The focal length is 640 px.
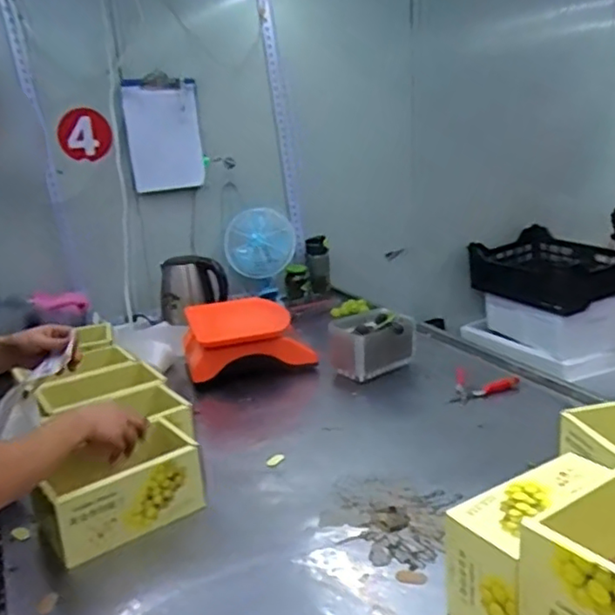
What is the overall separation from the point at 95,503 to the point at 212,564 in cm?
18.4

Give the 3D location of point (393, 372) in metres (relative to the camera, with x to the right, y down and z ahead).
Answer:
(0.193, 0.146, 1.445)

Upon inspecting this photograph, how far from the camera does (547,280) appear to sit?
2.099m

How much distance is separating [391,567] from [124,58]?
4.070ft

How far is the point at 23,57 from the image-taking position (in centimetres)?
121.6

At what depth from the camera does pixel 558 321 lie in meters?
2.133

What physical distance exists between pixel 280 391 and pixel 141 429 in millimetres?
441

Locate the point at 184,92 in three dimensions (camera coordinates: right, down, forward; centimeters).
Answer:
(-31.7, -55.2, 165.4)

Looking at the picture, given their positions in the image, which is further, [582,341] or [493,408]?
[582,341]

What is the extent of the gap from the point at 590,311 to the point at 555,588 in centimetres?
172.2

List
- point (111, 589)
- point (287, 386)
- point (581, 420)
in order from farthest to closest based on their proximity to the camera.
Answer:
1. point (287, 386)
2. point (581, 420)
3. point (111, 589)

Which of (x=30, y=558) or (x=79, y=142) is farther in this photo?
(x=79, y=142)

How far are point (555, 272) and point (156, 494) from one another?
1569mm

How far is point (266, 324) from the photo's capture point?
144.4 cm

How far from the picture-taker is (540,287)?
2.123 metres

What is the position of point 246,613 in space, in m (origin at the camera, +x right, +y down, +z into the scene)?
(-0.074, 0.375, 0.787)

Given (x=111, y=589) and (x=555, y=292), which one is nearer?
(x=111, y=589)

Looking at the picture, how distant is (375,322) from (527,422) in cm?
39.9

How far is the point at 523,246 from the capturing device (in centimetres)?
242.2

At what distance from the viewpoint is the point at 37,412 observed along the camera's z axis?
41.16 inches

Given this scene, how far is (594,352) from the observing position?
84.71 inches

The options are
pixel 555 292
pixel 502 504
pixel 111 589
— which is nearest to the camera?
pixel 502 504

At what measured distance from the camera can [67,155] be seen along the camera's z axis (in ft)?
4.935
